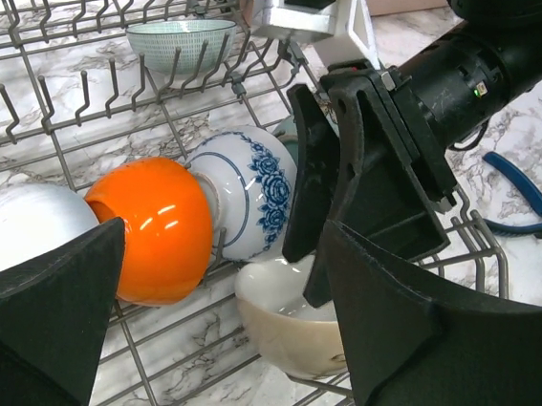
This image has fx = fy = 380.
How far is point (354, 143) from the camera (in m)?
0.185
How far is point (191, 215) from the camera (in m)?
0.264
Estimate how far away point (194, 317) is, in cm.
35.3
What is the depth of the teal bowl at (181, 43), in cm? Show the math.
True span ~ 9.6 cm
Edge pixels: (132, 47), (230, 47)
Span in the image = 230 - 132 = 98 px
Distance = focal length * true span / span in the image = 380 * 9.6 / 98 = 37.2 cm
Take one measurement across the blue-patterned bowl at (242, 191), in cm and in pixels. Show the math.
True span ~ 10.6 cm
Edge pixels: (228, 131), (273, 256)
Span in the image = sqrt((273 - 228)**2 + (256 - 131)**2) = 133 px
